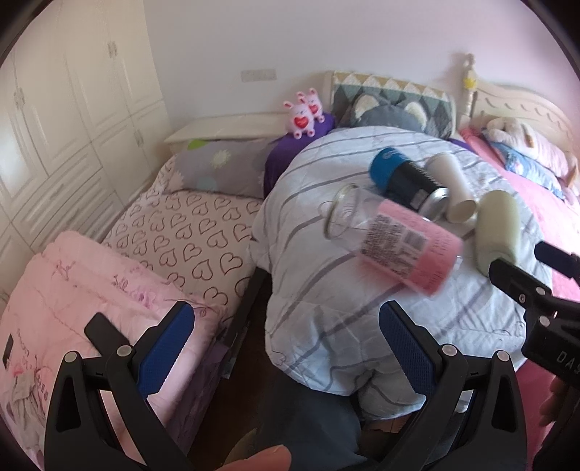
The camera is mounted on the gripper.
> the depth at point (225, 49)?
1077 millimeters
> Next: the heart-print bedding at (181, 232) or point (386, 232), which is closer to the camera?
point (386, 232)
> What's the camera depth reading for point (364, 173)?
343 millimeters
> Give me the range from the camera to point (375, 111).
861 millimeters
